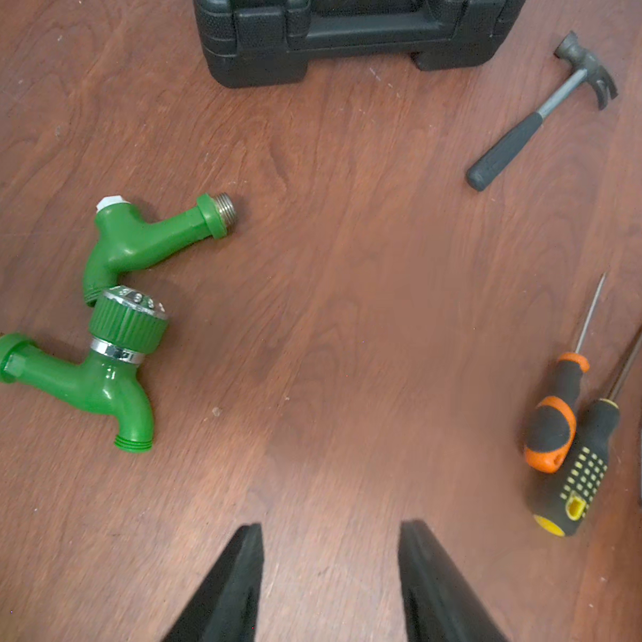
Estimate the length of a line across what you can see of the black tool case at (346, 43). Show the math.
True size: about 22.7 cm
Opposite edges: (201, 43), (500, 43)
Size in pixels = 500 - 201 = 299 px
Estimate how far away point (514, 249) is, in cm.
28.5
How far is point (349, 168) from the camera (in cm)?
27.9
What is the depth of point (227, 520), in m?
0.225
